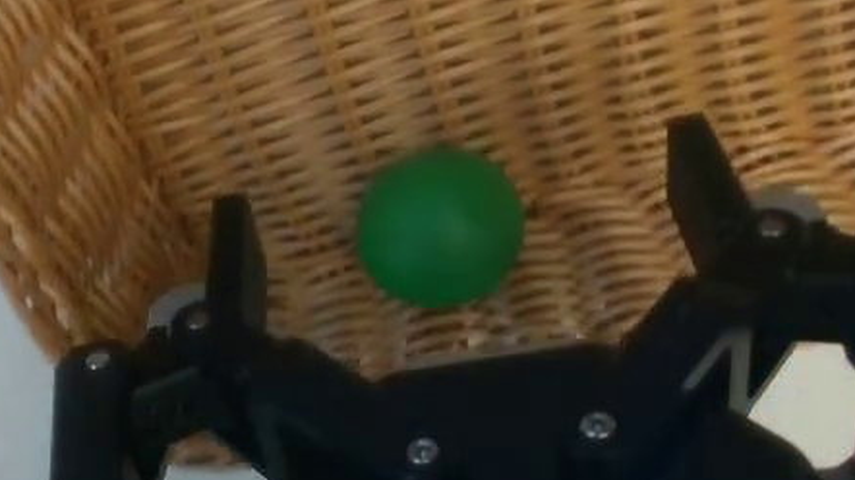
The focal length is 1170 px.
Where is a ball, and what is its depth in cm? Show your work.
Pixel: (440, 227)
Edge pixels: (359, 215), (524, 239)
Apparent span = √((524 - 359)² + (239 - 215)²) = 167 px
Actual span ≈ 4.4 cm
Depth = focal length × actual span / apparent span = 1170 × 4.4 / 167 = 30.8 cm
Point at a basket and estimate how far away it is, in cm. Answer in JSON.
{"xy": [62, 91], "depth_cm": 30.2}
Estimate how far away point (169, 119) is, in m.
0.322
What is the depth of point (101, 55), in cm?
31.2
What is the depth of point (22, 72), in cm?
29.0
